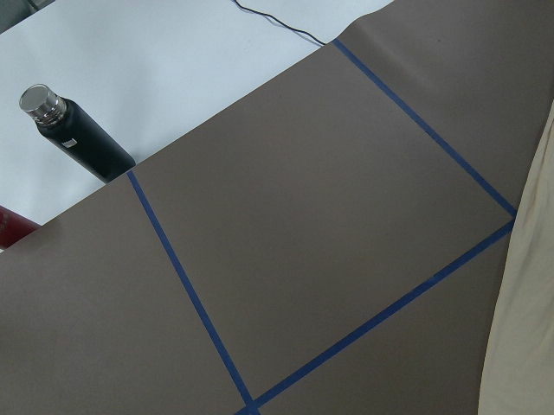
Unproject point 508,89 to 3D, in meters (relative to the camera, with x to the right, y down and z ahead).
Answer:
(0.330, -0.172, 0.573)

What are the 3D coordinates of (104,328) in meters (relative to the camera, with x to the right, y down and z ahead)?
(-0.235, 0.162, 0.546)

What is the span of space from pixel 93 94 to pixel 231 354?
25.89 inches

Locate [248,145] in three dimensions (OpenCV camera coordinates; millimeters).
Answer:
(-44, -99, 619)

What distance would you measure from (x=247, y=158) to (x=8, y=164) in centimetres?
56.1

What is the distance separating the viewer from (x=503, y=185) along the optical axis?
521mm

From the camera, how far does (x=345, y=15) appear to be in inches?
32.46

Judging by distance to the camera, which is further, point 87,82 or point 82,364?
point 87,82

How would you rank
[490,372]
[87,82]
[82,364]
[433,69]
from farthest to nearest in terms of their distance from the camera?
1. [87,82]
2. [433,69]
3. [82,364]
4. [490,372]

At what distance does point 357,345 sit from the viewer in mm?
479

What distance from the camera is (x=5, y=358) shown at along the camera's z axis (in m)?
0.556

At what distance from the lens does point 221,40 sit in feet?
2.826

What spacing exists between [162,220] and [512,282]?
46.7 centimetres

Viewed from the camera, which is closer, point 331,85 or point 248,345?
point 248,345

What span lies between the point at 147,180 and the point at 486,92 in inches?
20.48

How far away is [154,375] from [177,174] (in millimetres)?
289

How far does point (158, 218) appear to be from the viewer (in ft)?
1.964

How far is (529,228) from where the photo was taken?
48.9cm

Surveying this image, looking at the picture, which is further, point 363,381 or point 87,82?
point 87,82

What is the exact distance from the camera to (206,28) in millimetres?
882

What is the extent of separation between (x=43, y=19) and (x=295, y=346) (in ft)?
3.343

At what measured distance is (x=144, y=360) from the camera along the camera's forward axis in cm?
51.9

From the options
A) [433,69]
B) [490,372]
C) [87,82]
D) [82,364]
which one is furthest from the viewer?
[87,82]
